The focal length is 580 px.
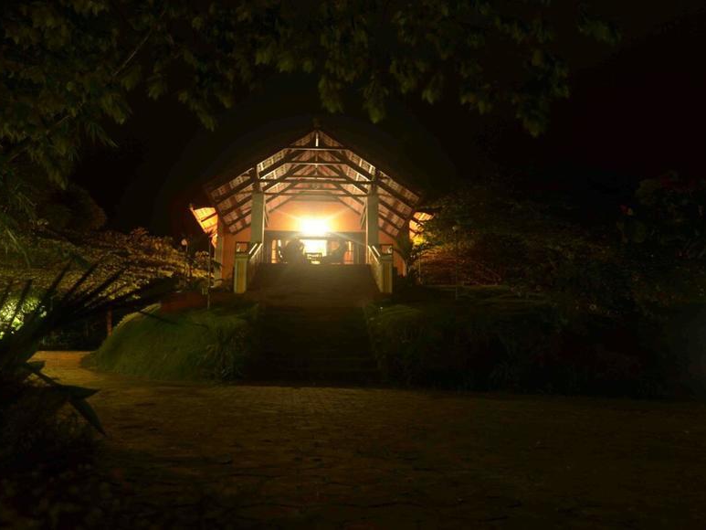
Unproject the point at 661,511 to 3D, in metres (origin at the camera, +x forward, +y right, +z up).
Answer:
(3.36, 1.75, -1.40)

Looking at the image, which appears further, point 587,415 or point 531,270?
point 531,270

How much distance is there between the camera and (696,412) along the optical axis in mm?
8784

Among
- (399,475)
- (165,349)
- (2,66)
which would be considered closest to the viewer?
(399,475)

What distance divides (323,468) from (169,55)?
377 centimetres

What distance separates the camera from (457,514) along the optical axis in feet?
10.4

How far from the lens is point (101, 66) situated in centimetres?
500

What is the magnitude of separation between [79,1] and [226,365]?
762 centimetres

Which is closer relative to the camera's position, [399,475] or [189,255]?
[399,475]

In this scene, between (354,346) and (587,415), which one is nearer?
(587,415)

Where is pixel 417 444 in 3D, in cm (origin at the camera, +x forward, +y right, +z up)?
(510, 56, -157)

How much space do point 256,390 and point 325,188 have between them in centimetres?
1819

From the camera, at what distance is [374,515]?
10.2 ft

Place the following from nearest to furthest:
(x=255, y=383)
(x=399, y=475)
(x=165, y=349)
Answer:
(x=399, y=475), (x=255, y=383), (x=165, y=349)

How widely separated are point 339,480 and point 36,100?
403 cm

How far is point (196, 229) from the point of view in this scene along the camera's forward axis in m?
27.8

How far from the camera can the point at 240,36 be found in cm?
515

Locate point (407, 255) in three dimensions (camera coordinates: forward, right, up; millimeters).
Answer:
(20569, 1924, 336)

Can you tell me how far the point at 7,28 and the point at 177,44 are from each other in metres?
1.33

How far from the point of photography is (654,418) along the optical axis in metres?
7.66

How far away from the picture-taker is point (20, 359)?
346cm

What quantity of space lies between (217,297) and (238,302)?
86 cm

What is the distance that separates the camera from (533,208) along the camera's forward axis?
49.7ft
